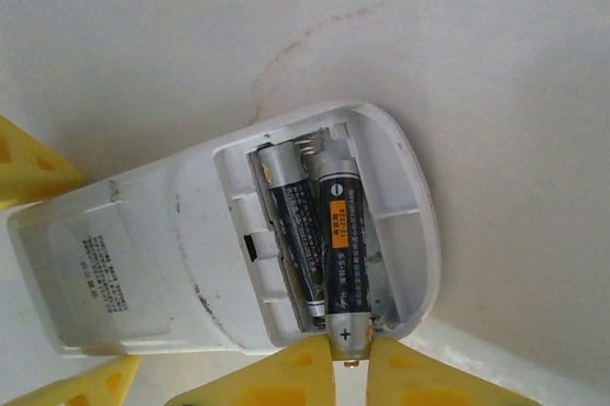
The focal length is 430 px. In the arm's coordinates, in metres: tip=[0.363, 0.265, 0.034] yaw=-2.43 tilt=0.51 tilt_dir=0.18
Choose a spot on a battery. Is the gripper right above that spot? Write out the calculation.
Battery: at (347, 319)
Where the gripper would land: (373, 335)
Error right in the picture: about 0.000 m
Error up in the picture: about 0.011 m
Picture right, in the arm's axes = (cos(yaw), sin(yaw)) = (cos(-2.43), sin(-2.43)) = (-0.757, -0.653)
Picture up, in the arm's axes = (-sin(yaw), cos(yaw)) = (0.653, -0.757)
Move = error right * picture right + error up * picture up = 0.000 * (-0.757, -0.653) + 0.011 * (0.653, -0.757) = (0.007, -0.008) m
New position = tip + move = (0.363, 0.265) + (0.007, -0.008) = (0.370, 0.257) m
Distance to move = sqrt(0.007^2 + (-0.008)^2) = 0.011 m
Lined up (within 0.02 m)? 0.011 < 0.02, so yes
